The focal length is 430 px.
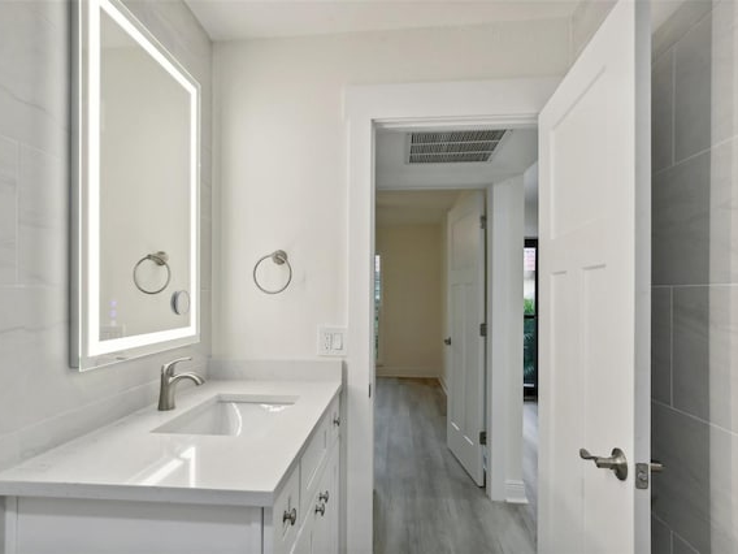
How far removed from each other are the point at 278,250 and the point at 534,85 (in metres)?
1.21

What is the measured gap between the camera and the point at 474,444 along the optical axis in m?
2.92

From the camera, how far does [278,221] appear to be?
5.89ft

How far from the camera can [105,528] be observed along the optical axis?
87 cm

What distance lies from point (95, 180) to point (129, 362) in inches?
21.7

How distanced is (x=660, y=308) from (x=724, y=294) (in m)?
0.23

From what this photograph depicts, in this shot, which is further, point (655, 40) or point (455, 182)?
point (455, 182)

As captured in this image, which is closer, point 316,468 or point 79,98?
point 79,98

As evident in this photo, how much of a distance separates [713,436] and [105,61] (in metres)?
1.74

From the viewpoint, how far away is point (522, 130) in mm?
2145

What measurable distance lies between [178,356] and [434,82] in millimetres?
1470

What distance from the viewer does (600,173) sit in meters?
1.14

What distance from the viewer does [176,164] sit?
60.6 inches

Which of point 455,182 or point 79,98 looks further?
point 455,182

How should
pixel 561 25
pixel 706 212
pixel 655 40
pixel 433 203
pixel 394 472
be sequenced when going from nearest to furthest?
pixel 706 212 < pixel 655 40 < pixel 561 25 < pixel 394 472 < pixel 433 203

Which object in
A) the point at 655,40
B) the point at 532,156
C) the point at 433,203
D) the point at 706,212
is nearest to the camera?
the point at 706,212

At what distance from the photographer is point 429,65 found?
175 cm

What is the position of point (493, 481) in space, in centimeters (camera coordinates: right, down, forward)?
(76, 126, 267)

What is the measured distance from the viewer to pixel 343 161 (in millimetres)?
1773

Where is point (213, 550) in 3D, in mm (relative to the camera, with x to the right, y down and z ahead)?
(-317, 558, 864)

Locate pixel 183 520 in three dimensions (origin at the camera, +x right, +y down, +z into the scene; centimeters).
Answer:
(-38, 50, 86)

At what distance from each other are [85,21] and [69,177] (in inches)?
16.0

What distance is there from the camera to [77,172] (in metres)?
1.06
